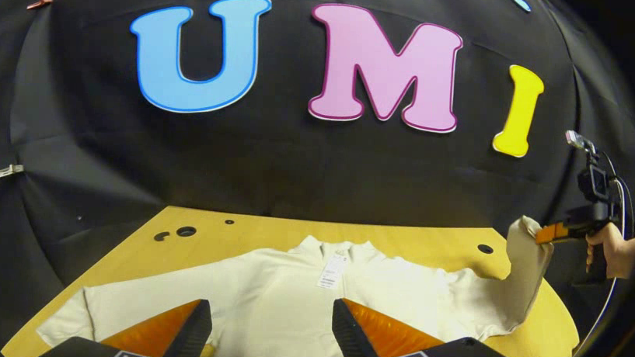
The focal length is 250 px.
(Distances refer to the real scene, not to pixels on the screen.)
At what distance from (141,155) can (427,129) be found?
721 mm

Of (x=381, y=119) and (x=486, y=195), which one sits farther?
(x=486, y=195)

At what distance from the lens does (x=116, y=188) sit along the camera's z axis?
57.2 centimetres

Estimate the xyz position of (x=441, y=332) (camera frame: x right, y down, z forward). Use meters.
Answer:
(0.223, 0.278, 0.300)

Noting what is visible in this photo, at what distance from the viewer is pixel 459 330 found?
0.977ft

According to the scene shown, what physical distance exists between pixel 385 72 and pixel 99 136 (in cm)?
75.2

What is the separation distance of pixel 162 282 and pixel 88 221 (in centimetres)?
44.2

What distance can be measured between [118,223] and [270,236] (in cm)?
50.6

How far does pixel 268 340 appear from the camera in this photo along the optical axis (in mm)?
286

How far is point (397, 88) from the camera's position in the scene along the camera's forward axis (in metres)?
0.48

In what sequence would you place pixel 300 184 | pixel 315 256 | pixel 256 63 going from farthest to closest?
pixel 300 184 > pixel 315 256 > pixel 256 63

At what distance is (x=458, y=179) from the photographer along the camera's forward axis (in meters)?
0.60

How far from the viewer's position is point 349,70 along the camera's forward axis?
0.46 meters

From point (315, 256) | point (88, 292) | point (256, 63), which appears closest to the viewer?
point (88, 292)

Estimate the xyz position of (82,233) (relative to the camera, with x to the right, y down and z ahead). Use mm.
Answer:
(-710, 181, 489)

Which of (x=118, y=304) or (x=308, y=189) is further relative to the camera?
(x=308, y=189)

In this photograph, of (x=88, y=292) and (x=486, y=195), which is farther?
(x=486, y=195)

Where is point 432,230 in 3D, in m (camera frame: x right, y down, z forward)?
(0.355, 0.170, 0.684)

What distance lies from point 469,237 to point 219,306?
70.8 centimetres

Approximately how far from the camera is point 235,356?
0.799 feet

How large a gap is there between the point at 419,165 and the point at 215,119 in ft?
1.63

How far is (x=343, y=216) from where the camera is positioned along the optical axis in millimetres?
668

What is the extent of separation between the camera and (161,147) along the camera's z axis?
0.54m
